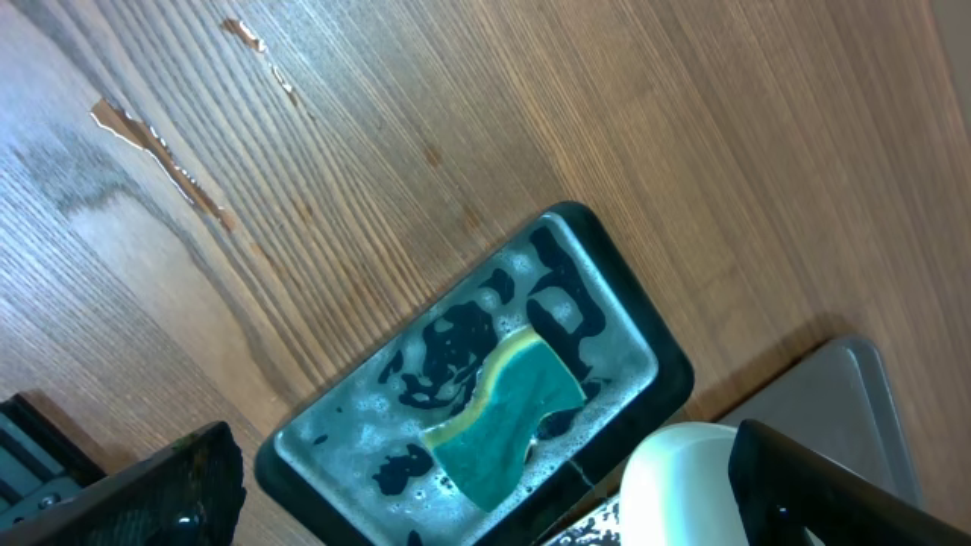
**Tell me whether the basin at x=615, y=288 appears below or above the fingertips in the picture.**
above

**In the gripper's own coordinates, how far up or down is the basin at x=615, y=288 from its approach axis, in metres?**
0.105m down

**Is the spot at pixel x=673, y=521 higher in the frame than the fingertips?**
no

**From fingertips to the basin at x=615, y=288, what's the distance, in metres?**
approx. 0.303m

